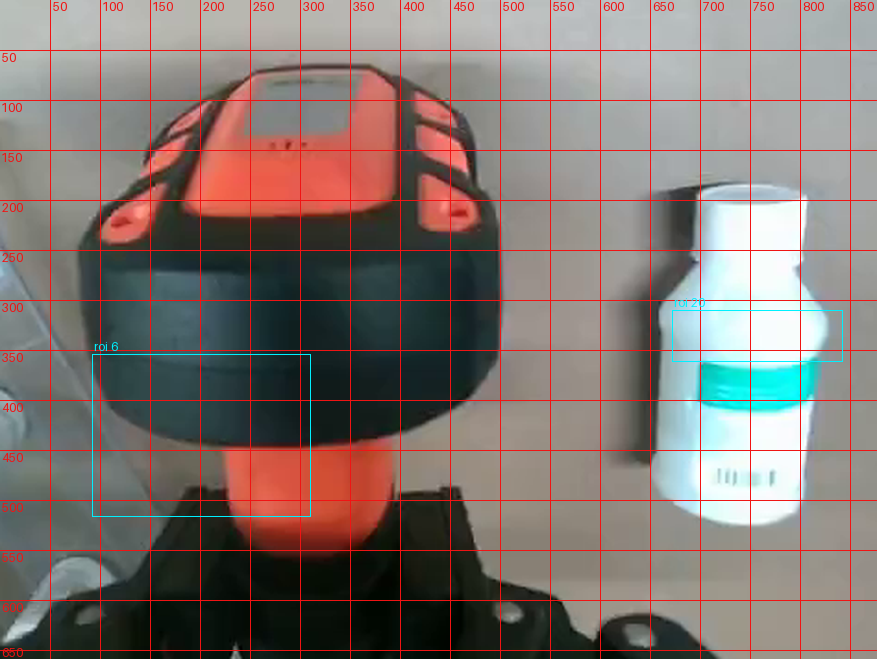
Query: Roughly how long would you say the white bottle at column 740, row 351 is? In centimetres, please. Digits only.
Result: 10.2
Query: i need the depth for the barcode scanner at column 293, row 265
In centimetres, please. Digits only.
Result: 8.1
